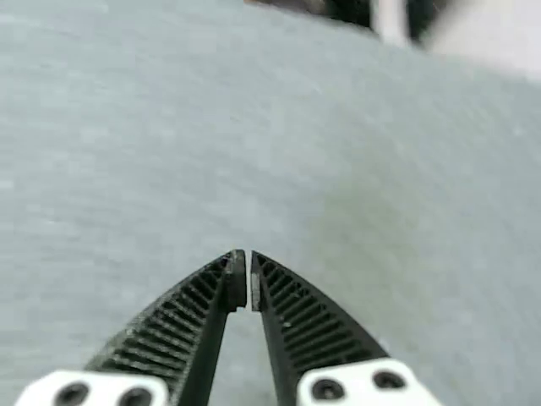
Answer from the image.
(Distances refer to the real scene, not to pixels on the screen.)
Pixel <331, 227> lies at a distance from pixel <470, 136> of about 16.6 centimeters.
The distance from the camera to pixel <344, 153> comes out to 32.8 centimeters.
Of pixel <90, 387> and pixel <443, 138>, the more remote from the camera is pixel <443, 138>.
Of pixel <150, 80> and pixel <470, 136>, the one sitting further away is pixel <470, 136>.
